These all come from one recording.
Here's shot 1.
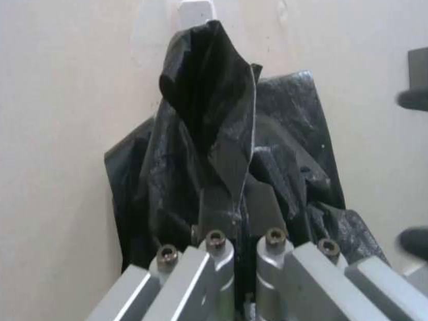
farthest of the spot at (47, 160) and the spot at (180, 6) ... the spot at (180, 6)
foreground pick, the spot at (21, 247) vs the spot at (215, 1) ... the spot at (21, 247)
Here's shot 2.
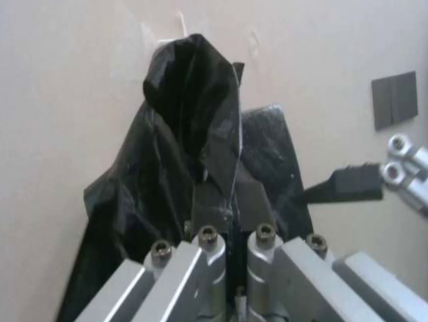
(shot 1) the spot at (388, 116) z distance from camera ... 48.2 centimeters
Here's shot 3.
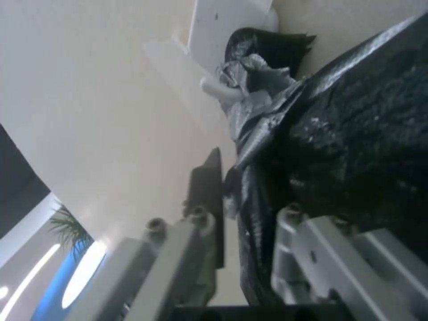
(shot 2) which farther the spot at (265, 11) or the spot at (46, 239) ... the spot at (265, 11)
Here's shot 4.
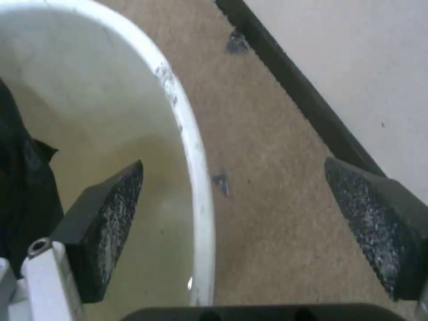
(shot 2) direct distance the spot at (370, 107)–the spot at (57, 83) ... 60.3 centimeters
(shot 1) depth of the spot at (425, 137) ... 54.0 centimeters
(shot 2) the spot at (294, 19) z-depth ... 42.7 centimeters
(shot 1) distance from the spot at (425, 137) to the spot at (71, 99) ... 67.5 centimeters
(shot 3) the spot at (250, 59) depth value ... 11.7 centimeters
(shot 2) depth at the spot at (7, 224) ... 26.4 centimeters
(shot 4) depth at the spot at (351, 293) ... 32.8 centimeters
